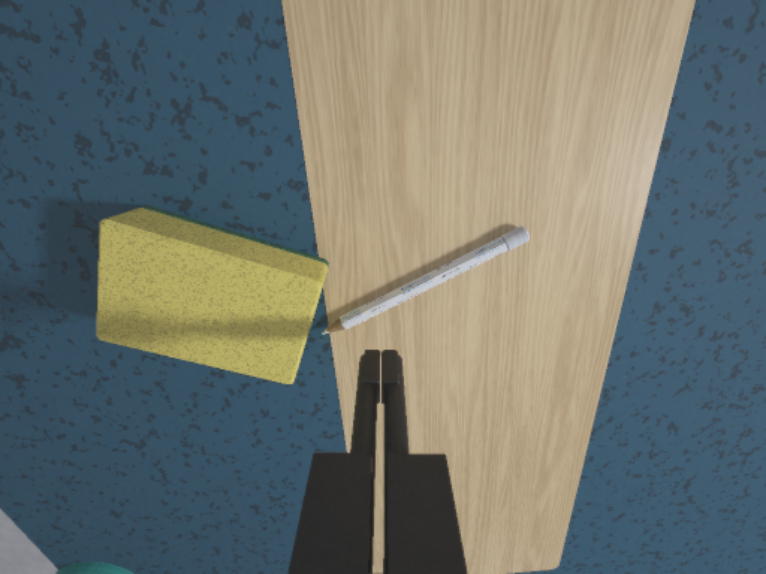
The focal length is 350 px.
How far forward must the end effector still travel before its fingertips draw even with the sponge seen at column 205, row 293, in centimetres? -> Close to 2.7 cm.
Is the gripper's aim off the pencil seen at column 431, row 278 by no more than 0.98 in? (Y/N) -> N.
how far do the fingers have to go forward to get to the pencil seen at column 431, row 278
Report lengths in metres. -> Roughly 0.062 m ahead of the tips.
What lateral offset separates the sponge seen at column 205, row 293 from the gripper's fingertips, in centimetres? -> Looks like 9.6 cm to the left.
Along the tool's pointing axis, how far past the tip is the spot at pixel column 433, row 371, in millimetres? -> Looks like 70 mm.
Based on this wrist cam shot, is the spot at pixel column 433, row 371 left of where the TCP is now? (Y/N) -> N.
